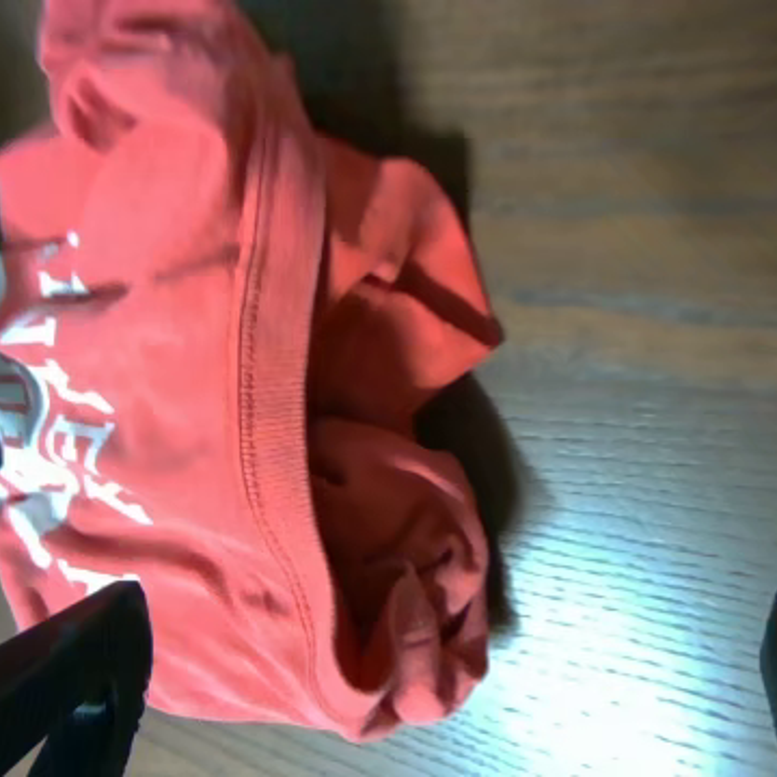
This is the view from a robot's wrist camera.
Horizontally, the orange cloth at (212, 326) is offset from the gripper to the left.
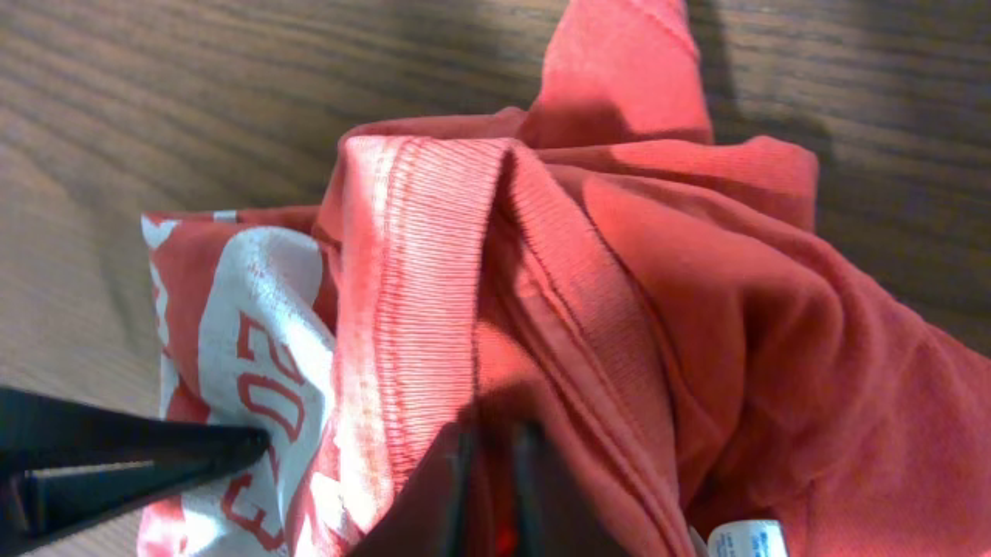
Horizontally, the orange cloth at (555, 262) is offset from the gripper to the right.
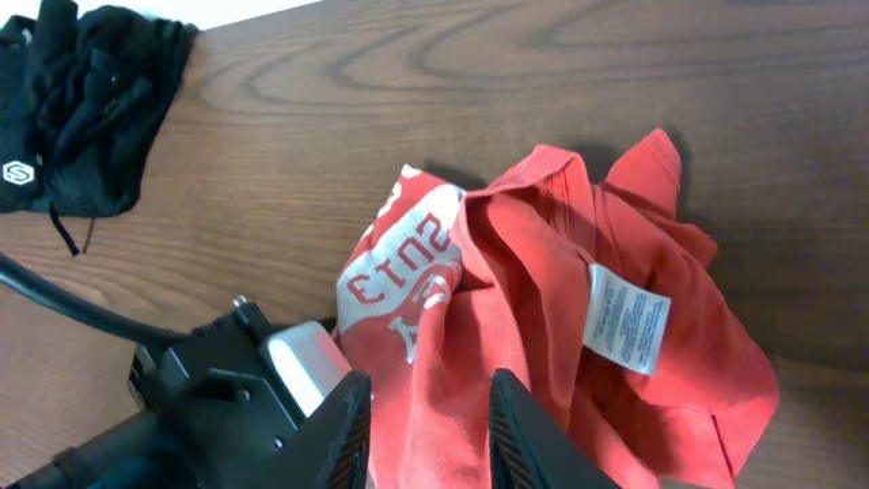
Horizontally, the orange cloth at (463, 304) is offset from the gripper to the right.
